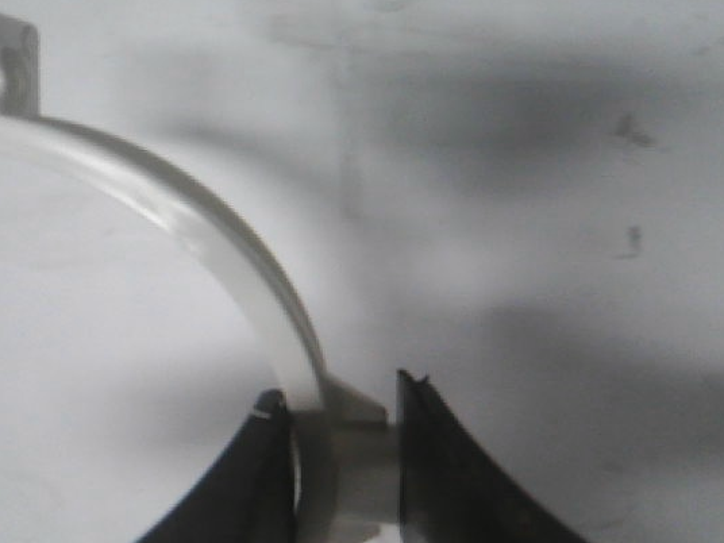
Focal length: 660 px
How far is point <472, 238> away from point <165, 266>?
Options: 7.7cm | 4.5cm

7.7cm

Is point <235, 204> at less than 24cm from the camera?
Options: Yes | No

Yes

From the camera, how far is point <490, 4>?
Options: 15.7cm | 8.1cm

15.7cm

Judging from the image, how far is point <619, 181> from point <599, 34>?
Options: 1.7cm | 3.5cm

3.5cm

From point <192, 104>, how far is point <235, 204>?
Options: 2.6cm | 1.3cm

2.6cm

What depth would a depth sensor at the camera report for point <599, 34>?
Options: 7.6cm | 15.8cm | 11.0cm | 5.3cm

15.8cm

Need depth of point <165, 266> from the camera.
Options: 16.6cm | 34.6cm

16.6cm

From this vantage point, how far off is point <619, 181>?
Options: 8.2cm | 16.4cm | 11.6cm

16.4cm

